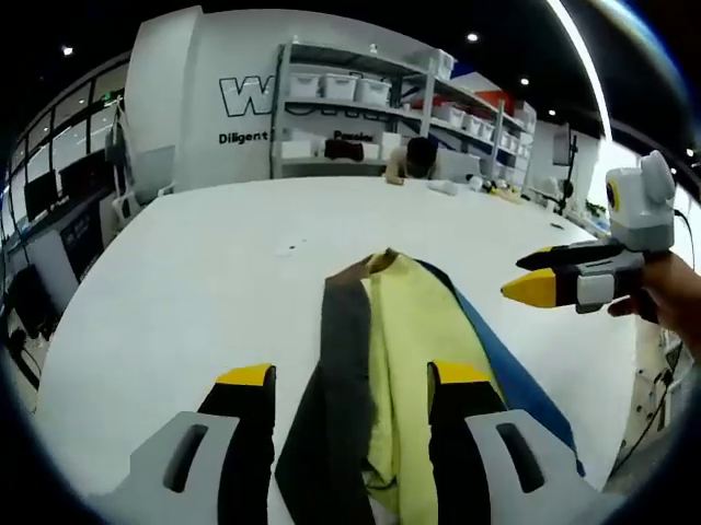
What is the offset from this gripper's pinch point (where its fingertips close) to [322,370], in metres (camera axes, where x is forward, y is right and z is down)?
(0.083, -0.029, 0.054)

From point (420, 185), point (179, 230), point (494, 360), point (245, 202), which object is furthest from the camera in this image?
point (420, 185)

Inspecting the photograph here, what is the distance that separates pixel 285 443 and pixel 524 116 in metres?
5.199

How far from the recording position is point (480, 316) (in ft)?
0.930

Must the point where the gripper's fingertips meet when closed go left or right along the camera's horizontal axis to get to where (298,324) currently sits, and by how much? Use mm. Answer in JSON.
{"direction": "left", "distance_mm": 69}

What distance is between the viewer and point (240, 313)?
28.2 centimetres

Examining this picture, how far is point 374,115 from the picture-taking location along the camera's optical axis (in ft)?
6.460

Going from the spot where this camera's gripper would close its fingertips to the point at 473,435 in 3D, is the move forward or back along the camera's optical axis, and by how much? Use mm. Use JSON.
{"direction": "back", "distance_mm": 74}

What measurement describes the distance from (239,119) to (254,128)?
19.8 cm

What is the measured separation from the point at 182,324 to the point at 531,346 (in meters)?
0.491

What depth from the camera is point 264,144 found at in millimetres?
2049

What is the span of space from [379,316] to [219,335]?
200 millimetres

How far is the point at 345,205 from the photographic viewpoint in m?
0.764

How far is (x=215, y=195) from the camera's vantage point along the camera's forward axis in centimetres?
87.5

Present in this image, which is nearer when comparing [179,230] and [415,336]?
[415,336]

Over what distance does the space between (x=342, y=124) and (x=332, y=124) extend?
9.6 centimetres

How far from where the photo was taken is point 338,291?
31.2 cm

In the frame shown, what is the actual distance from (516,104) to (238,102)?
4756 mm

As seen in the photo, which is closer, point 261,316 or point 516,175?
point 261,316

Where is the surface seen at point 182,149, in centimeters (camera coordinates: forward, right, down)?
(164.1, -173.7, -113.8)

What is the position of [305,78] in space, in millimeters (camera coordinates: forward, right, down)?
(1480, -428, -1566)

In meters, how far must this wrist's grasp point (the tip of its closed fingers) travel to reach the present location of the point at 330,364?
0.103

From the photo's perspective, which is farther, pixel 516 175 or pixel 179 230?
pixel 516 175

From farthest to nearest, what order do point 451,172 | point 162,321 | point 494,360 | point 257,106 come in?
point 257,106 > point 451,172 > point 162,321 > point 494,360

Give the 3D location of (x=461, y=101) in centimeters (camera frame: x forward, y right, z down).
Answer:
(226.8, 138.9, -211.6)

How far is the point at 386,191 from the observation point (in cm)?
102.2

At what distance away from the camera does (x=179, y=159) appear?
1.646m
